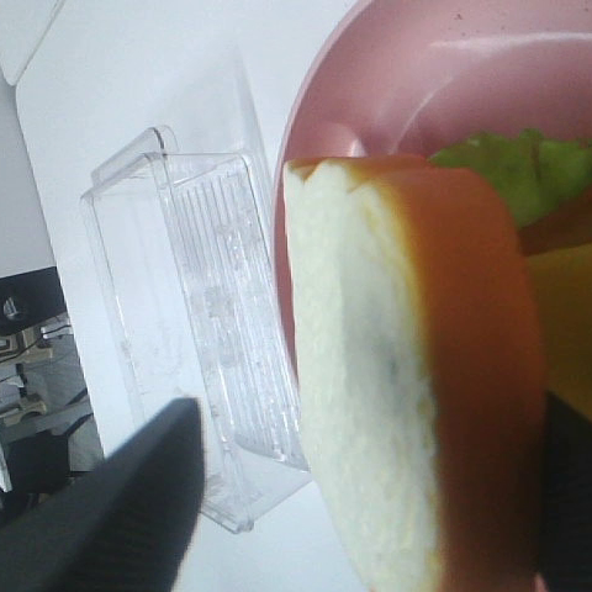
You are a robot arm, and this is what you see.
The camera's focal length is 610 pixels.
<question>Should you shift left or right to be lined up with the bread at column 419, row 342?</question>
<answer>Right.</answer>
